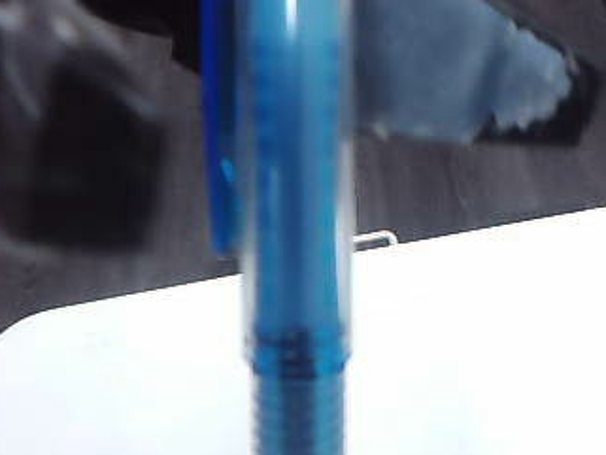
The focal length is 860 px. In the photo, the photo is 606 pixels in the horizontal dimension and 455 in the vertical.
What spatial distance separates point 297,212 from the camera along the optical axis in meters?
0.087

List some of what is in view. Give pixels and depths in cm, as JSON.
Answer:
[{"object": "pen", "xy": [286, 367], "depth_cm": 8.7}]

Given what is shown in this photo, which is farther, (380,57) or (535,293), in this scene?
(535,293)

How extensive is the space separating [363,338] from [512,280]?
103mm

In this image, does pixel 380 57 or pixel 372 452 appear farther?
pixel 372 452

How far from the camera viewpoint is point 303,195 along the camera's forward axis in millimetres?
87

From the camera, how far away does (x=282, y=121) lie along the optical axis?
0.085 m

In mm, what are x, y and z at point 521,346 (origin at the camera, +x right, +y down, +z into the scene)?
(132, 72, 512)

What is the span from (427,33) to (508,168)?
1.490 metres

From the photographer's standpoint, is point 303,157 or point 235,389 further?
point 235,389

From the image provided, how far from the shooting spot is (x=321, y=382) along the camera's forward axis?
8.8 cm

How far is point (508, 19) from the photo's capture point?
0.115m

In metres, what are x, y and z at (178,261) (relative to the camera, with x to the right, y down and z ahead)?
(-0.214, 0.058, 1.513)

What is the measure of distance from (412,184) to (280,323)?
1514 mm

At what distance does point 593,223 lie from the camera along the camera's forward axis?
1.838ft

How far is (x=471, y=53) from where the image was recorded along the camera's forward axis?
0.120m

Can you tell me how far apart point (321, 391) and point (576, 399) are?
433 millimetres

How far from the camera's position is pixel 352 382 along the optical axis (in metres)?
0.516
